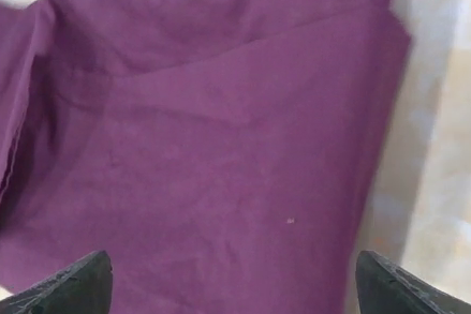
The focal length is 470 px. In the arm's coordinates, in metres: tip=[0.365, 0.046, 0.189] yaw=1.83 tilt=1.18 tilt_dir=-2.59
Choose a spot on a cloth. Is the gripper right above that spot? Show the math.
Cloth: pixel (143, 119)
Where the gripper would land: (396, 280)
Gap right in the picture ≈ -0.195 m
Gap up in the picture ≈ 0.138 m
Picture right, in the arm's axes = (cos(yaw), sin(yaw)) = (cos(1.83), sin(1.83)) = (-0.256, 0.967)
Picture up, in the arm's axes = (-sin(yaw), cos(yaw)) = (-0.967, -0.256)
Move = gap right × picture right + gap up × picture up = -0.195 × (-0.256, 0.967) + 0.138 × (-0.967, -0.256) = (-0.084, -0.224) m
Goal = tip + move = (0.365, 0.046) + (-0.084, -0.224) = (0.281, -0.178) m
Length of the move = √((-0.084)² + (-0.224)²) = 0.239 m
Lined up (within 0.02 m)? 0.239 ≥ 0.02, so no
